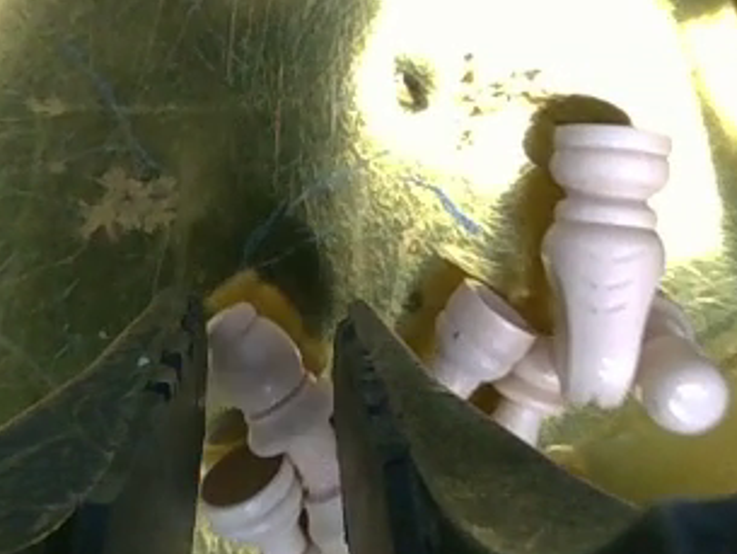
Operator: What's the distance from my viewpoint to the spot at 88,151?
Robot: It's 15.2 cm away.
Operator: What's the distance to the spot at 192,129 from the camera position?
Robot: It's 15.2 cm away.
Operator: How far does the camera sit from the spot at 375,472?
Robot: 9.4 cm or so.
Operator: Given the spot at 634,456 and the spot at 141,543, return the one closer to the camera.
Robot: That would be the spot at 141,543.
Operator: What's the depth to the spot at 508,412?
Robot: 15.8 cm from the camera.
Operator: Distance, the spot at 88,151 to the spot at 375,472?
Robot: That's roughly 8.1 cm.
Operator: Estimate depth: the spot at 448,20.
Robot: The spot at 448,20 sits about 15.0 cm away.
